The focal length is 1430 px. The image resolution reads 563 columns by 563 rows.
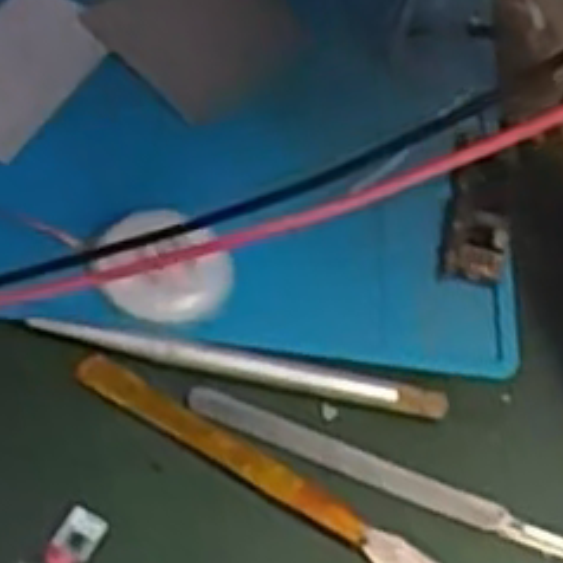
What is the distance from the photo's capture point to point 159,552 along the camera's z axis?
1.307ft

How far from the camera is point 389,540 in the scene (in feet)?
1.344

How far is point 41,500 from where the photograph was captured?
1.304ft

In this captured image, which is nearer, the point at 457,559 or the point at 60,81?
the point at 457,559

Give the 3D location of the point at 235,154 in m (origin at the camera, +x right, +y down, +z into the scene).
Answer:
(-0.015, -0.042, 0.476)

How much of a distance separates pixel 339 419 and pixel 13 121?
148 mm

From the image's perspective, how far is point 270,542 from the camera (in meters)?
0.403

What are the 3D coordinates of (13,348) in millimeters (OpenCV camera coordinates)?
(-80, 20, 424)

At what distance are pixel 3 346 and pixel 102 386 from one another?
0.033 meters

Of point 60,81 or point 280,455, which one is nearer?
point 280,455

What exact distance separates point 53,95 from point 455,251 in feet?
0.473

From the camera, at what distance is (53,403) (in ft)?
1.360

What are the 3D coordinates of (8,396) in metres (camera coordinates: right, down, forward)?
(-0.080, 0.034, 0.412)

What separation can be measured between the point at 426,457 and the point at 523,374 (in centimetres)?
4.5

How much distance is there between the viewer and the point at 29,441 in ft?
1.331

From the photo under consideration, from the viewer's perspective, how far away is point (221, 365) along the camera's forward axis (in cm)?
43.0

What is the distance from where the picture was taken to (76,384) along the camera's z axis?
0.420m

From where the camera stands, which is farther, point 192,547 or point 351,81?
point 351,81

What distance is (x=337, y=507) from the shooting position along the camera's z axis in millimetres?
413

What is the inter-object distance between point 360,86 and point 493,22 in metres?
0.059

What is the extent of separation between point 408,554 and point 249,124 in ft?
0.518
